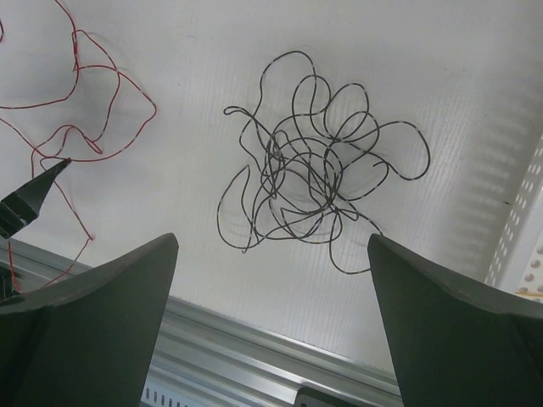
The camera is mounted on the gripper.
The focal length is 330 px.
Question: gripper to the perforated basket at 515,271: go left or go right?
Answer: Right

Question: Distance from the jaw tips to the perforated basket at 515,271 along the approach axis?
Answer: 2.2 centimetres

